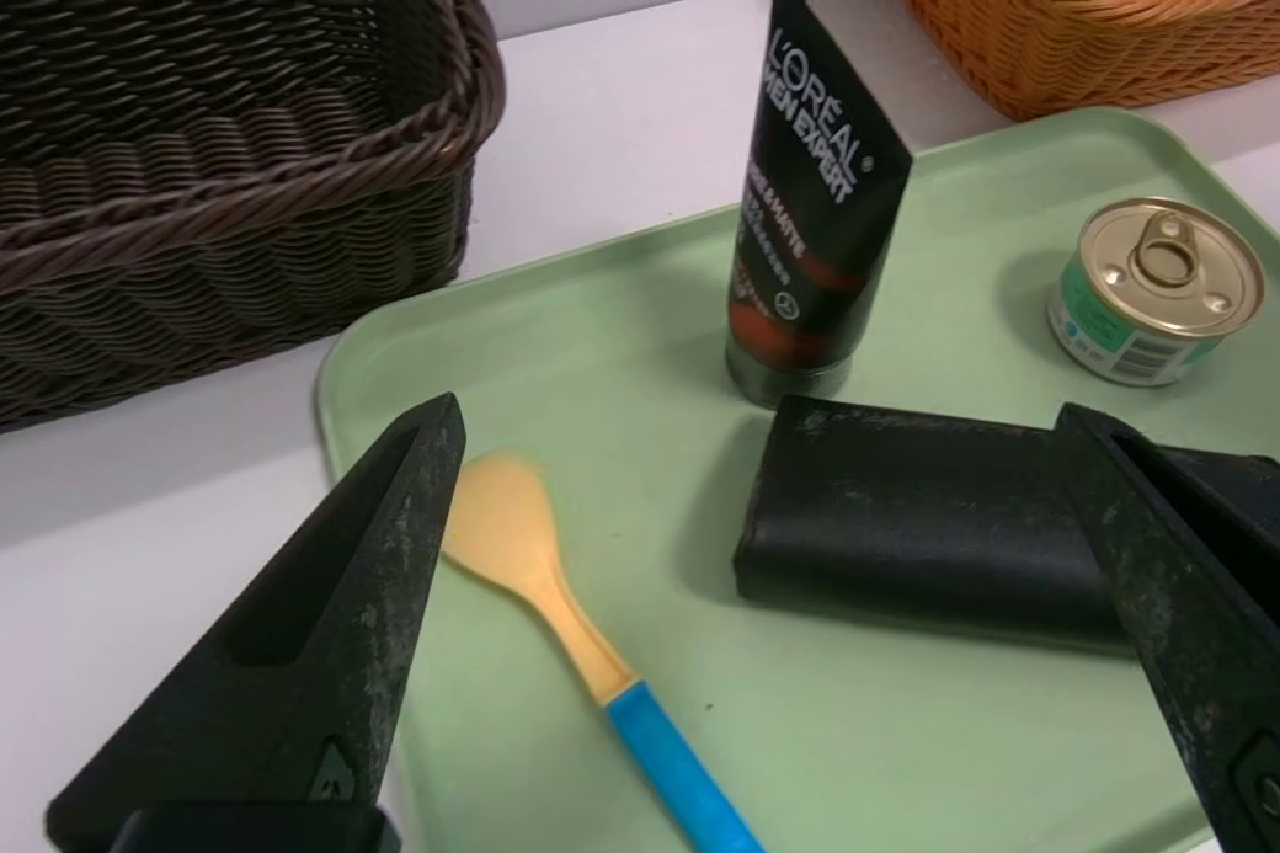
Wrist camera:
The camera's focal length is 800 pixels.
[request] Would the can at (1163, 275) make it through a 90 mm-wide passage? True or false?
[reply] true
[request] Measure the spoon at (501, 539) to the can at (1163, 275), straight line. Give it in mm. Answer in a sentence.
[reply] It comes to 252 mm.
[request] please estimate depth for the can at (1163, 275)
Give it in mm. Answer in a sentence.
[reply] It's roughly 286 mm from the lens.
